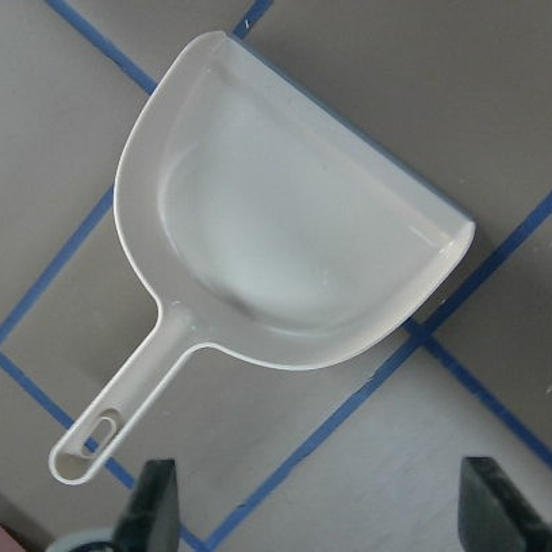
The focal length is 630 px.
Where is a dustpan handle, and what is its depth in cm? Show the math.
Position in the image: (81, 452)
Endpoints: (60, 481), (191, 314)
Span in the image = sqrt((191 - 60)^2 + (481 - 314)^2) = 212 px
True span: about 14.5 cm
Depth = focal length * true span / span in the image = 630 * 14.5 / 212 = 43.1 cm
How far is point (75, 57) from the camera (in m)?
0.457
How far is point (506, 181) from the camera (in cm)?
42.7
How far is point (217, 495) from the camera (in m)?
0.493
